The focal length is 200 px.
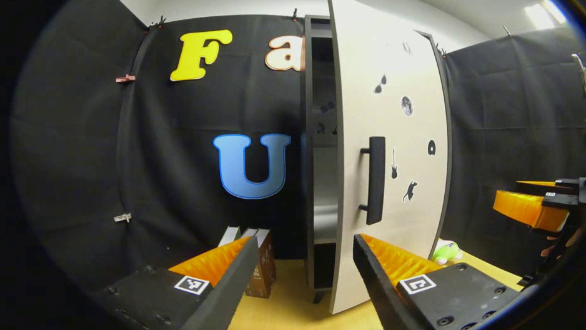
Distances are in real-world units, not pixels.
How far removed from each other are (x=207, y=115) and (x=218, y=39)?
1.474ft

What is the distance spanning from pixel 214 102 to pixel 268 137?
11.99 inches

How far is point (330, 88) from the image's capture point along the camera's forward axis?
0.729 metres

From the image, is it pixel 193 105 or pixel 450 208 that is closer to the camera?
pixel 193 105

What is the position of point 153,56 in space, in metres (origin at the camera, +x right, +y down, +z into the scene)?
(-0.739, -0.596, 0.694)

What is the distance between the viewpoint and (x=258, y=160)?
84.9 centimetres

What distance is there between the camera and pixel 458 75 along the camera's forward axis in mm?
903

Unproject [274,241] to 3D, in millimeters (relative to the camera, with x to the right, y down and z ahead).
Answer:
(-91, 419, 896)

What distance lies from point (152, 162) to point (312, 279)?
0.836 meters

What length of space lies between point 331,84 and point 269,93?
10.95 inches

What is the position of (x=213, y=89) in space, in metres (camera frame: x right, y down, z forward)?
(-0.358, -0.369, 0.781)

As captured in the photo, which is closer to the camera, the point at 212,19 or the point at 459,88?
the point at 212,19

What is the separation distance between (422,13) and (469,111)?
2.975 ft

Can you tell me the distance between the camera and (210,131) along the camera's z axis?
0.801m

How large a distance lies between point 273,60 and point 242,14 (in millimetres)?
399

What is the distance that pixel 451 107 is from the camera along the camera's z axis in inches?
40.07

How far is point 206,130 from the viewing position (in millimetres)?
798

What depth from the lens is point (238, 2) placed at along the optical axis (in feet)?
2.398

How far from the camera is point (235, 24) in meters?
0.748

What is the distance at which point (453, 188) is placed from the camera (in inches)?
40.79

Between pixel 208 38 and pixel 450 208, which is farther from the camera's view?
pixel 450 208
